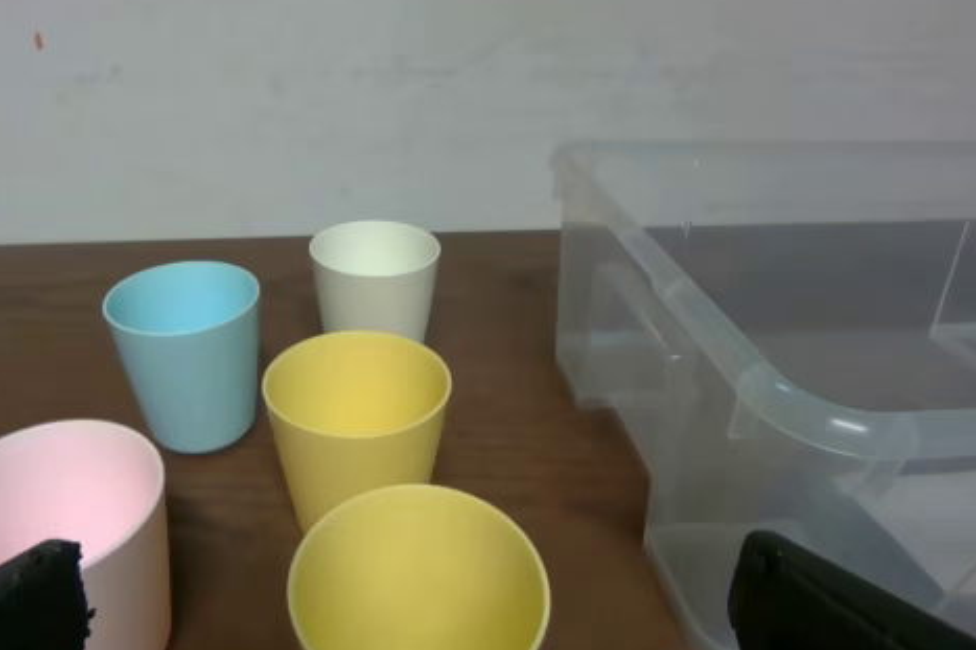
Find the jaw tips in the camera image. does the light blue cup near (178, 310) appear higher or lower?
higher
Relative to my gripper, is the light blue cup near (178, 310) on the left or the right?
left
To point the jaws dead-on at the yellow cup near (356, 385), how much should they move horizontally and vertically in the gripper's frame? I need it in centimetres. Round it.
2cm left / 9cm down
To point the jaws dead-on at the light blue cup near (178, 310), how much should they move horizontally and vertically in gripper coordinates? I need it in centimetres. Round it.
12cm left / 8cm down
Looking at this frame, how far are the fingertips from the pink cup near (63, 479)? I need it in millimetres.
207mm
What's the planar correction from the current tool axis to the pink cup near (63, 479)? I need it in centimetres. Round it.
13cm left / 9cm down
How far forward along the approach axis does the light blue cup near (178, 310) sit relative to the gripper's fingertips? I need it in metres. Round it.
0.26m
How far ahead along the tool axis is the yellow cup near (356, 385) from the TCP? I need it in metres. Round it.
0.20m
